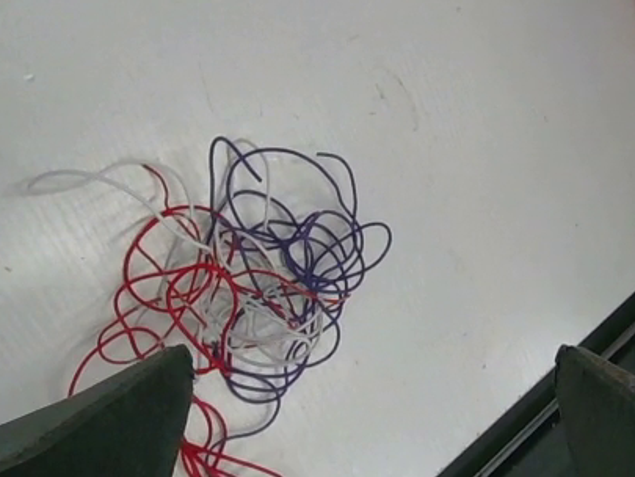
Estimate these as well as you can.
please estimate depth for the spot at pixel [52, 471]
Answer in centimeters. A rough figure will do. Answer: 9 cm
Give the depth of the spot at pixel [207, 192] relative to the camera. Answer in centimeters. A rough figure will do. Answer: 32 cm
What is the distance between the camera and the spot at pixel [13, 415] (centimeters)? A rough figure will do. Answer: 28 cm
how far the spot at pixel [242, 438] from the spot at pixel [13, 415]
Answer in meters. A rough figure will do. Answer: 0.11 m
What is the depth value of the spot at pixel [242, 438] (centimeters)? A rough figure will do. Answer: 32 cm
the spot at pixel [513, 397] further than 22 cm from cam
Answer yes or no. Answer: yes
